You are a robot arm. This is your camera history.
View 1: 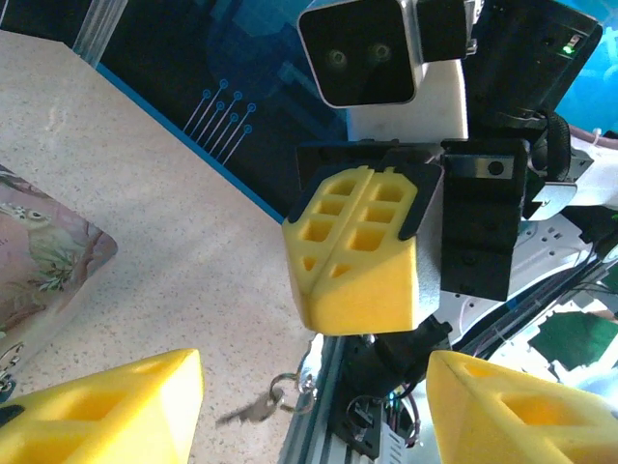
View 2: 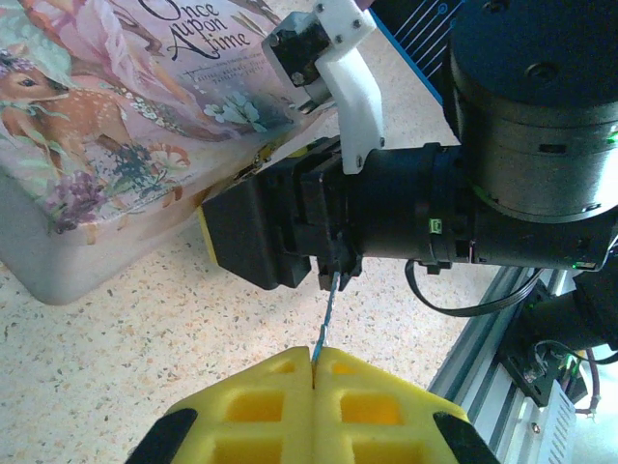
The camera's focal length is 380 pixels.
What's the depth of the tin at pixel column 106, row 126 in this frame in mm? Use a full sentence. From the viewpoint of this photo, the tin at pixel column 106, row 126 is 162 millimetres away.
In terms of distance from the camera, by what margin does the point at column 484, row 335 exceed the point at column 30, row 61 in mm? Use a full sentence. The point at column 484, row 335 is more remote from the camera than the point at column 30, row 61 by 243 millimetres.
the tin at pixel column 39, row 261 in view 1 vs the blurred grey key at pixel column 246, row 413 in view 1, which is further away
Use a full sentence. Checking the tin at pixel column 39, row 261 in view 1 against the blurred grey key at pixel column 246, row 413 in view 1, the farther from the camera turns out to be the blurred grey key.
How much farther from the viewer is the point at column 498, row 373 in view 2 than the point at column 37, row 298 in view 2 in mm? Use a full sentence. Behind the point at column 37, row 298 in view 2, at a greater camera distance, sits the point at column 498, row 373 in view 2, by 193 millimetres.
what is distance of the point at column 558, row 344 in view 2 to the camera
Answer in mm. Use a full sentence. The range from the camera to the point at column 558, row 344 in view 2 is 404 millimetres.
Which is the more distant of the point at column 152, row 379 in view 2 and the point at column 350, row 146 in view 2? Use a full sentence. Between the point at column 152, row 379 in view 2 and the point at column 350, row 146 in view 2, the object deeper in the scene is the point at column 152, row 379 in view 2.
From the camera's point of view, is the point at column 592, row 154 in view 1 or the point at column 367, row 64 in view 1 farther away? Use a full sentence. When the point at column 367, row 64 in view 1 and the point at column 592, row 154 in view 1 are compared by camera distance, the farther is the point at column 592, row 154 in view 1.
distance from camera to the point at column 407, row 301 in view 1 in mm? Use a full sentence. The point at column 407, row 301 in view 1 sits 119 millimetres from the camera.
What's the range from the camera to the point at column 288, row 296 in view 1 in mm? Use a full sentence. The camera depth at the point at column 288, row 296 in view 1 is 574 millimetres.
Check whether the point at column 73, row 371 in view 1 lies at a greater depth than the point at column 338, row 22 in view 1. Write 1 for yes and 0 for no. 1
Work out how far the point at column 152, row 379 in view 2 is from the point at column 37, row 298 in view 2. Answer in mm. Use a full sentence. The distance separating the point at column 152, row 379 in view 2 and the point at column 37, row 298 in view 2 is roughly 71 millimetres.
